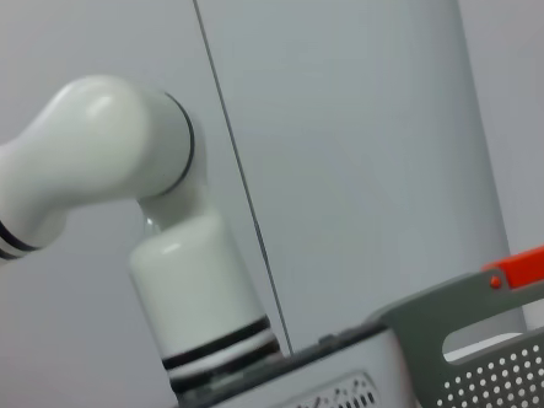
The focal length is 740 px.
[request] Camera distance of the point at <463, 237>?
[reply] 0.909 meters
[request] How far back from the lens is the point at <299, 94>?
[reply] 0.825 meters
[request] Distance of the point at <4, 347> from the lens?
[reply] 0.822 meters
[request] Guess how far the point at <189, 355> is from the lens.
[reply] 0.382 meters
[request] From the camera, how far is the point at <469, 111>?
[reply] 0.871 meters
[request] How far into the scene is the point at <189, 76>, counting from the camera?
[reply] 0.793 meters
